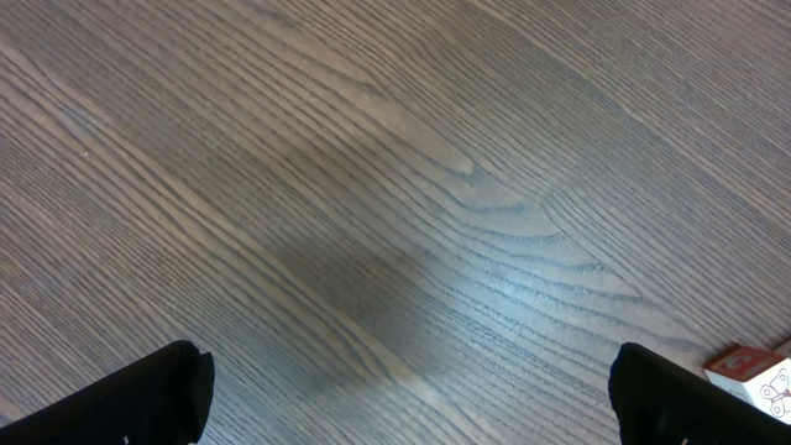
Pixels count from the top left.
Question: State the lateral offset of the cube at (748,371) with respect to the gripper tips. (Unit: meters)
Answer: 0.199 meters right.

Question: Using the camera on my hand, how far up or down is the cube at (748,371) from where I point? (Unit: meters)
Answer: 0.102 meters down.

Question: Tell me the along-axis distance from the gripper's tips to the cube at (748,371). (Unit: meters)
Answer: 0.095 meters.

